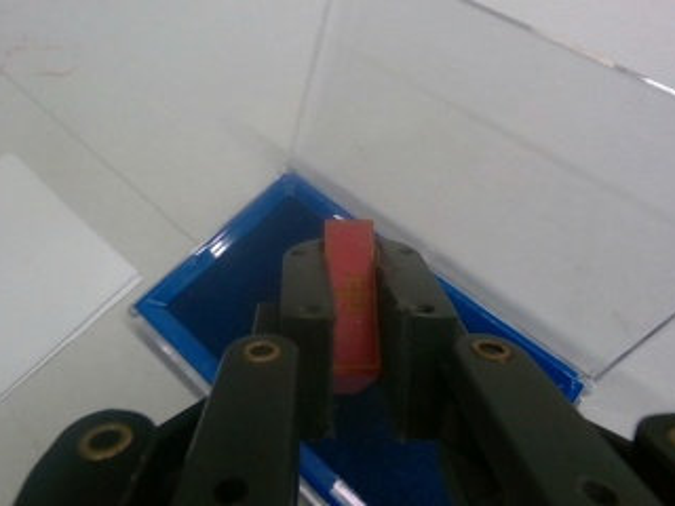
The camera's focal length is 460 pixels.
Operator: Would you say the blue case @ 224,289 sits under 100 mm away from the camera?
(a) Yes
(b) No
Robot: b
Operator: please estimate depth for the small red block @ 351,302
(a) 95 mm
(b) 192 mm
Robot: a
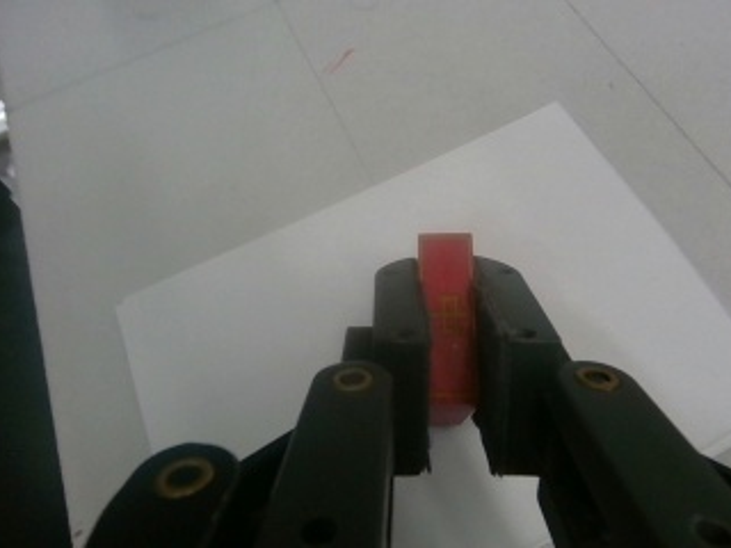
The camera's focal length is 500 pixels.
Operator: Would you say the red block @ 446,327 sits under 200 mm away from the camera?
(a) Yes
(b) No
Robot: a
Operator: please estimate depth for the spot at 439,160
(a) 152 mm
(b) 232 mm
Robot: a
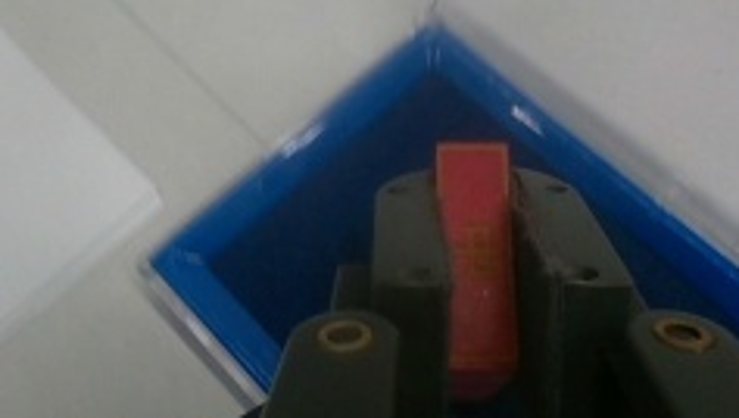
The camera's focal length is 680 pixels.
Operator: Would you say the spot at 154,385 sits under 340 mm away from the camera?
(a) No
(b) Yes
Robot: b
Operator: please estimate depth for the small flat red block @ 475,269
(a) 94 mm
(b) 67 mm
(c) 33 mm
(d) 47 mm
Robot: a
